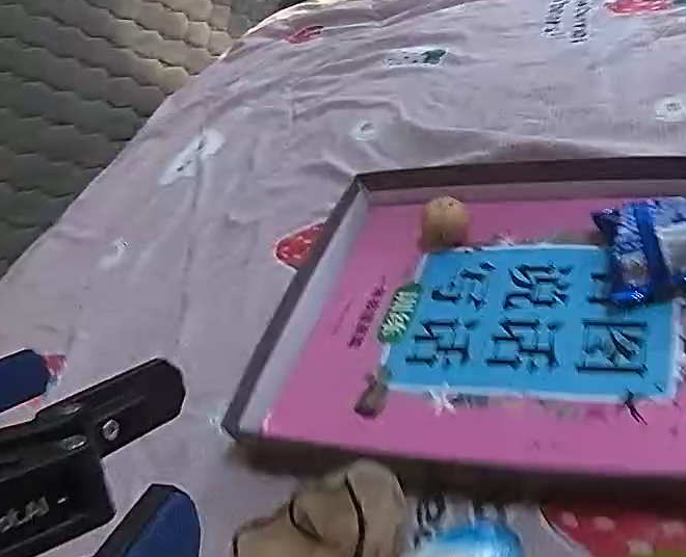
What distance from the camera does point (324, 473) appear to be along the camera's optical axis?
0.33m

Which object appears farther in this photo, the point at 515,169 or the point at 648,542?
the point at 515,169

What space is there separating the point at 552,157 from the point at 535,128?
5.1 cm

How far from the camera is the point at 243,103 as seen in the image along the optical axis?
74.3 centimetres

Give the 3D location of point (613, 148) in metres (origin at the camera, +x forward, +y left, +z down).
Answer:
(0.429, -0.194, -0.097)

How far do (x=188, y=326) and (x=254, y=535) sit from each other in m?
0.22

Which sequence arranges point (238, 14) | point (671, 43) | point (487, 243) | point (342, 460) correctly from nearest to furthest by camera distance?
point (342, 460) → point (487, 243) → point (671, 43) → point (238, 14)

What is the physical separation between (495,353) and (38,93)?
0.72 meters

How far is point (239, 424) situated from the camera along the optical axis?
361mm

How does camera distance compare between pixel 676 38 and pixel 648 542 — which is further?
pixel 676 38

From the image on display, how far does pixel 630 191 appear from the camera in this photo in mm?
393

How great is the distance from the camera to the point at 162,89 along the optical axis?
3.124 feet

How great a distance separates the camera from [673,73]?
18.72 inches

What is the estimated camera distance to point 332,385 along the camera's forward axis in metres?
0.38

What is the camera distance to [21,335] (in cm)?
55.6

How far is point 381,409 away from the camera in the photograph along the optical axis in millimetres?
353

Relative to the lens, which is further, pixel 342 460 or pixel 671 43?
pixel 671 43

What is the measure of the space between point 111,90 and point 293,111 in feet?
1.20

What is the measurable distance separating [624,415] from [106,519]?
248 mm

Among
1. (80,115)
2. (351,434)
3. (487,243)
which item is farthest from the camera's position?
(80,115)

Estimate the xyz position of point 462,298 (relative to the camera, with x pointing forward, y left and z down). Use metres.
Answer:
(0.392, -0.074, 0.013)

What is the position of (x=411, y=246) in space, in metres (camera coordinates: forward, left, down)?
(0.447, -0.048, -0.022)

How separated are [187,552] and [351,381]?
26.9 cm
